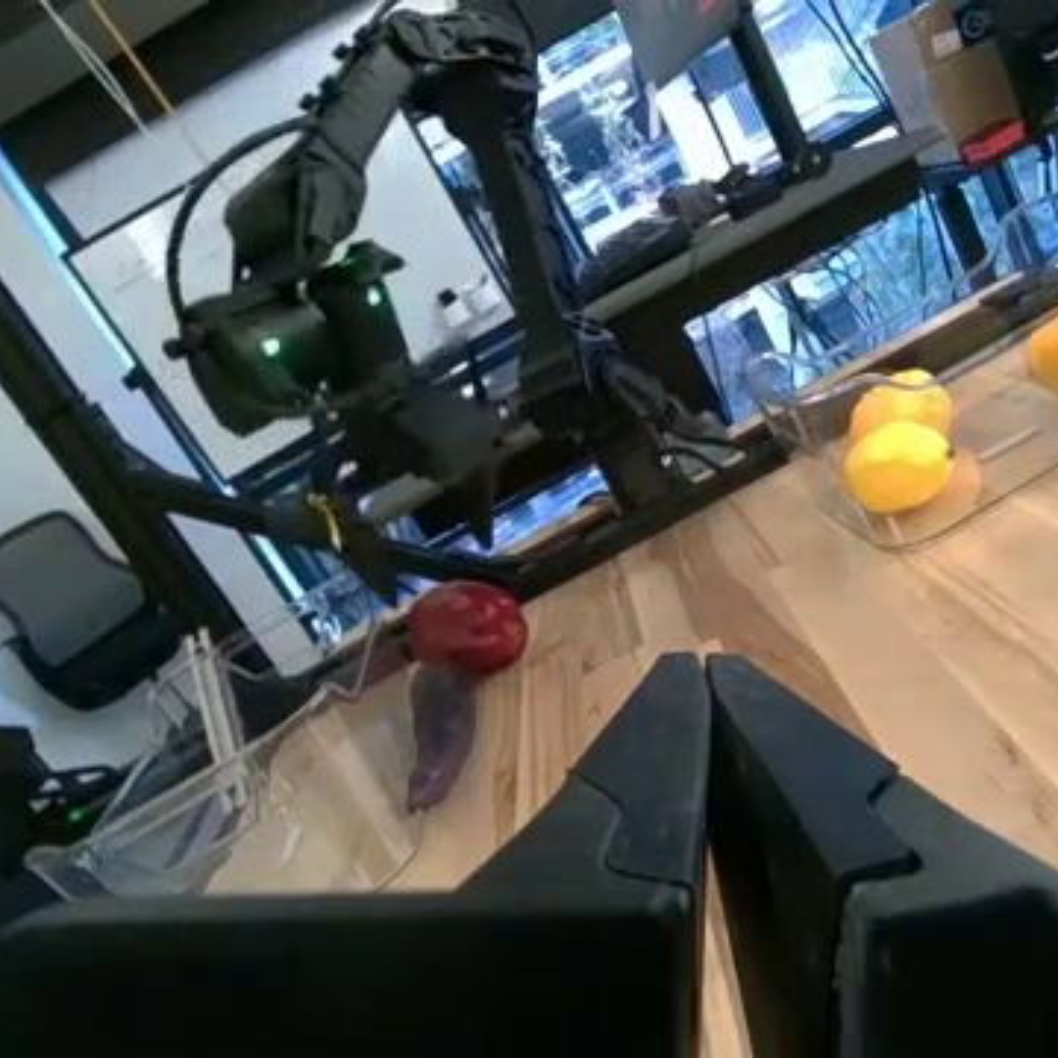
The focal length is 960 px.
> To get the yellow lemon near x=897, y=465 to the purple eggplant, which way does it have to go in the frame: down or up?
down
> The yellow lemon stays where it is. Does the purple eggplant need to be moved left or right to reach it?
right
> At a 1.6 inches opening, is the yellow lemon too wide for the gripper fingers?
yes
